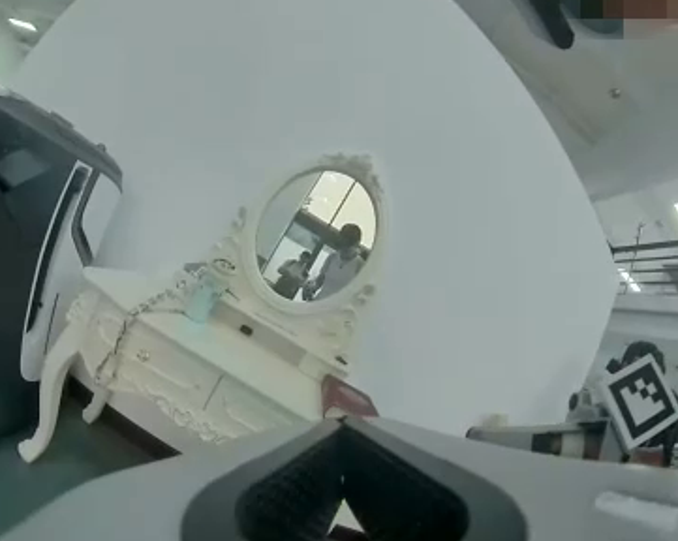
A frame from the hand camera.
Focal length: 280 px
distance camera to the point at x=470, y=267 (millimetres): 1184
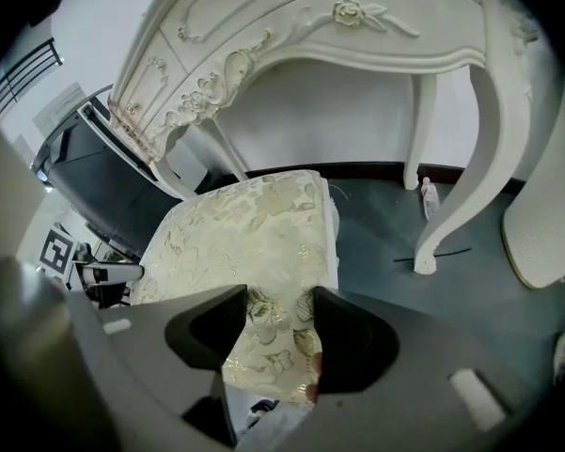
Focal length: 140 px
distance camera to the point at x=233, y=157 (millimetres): 749
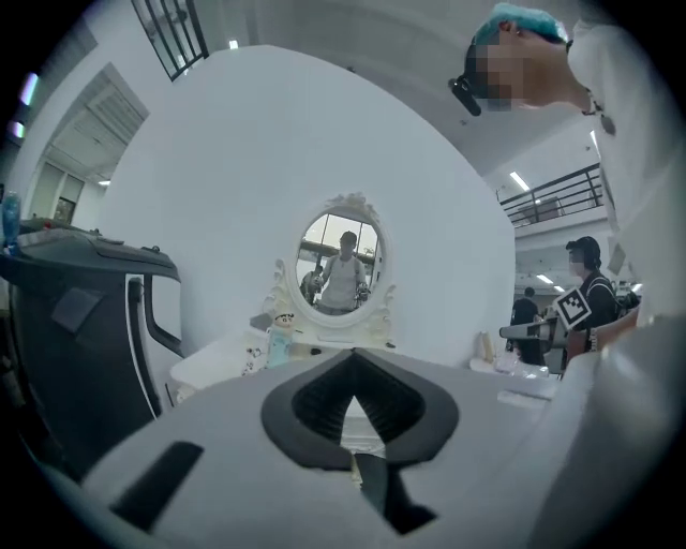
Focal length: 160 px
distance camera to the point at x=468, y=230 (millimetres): 1037
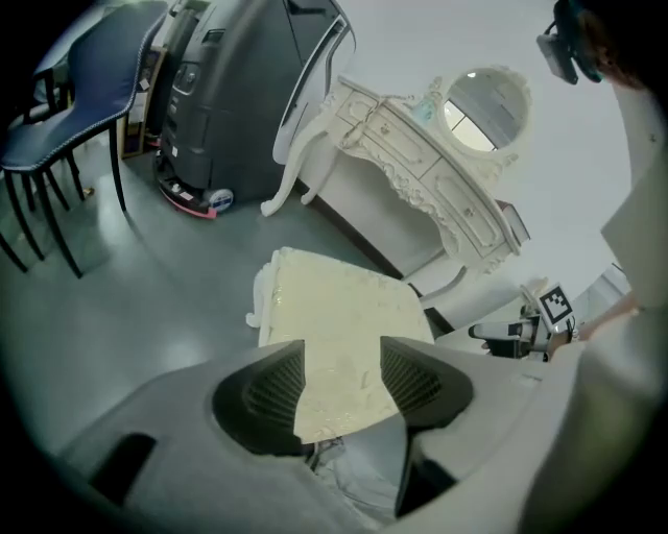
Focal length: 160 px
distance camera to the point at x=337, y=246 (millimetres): 1022
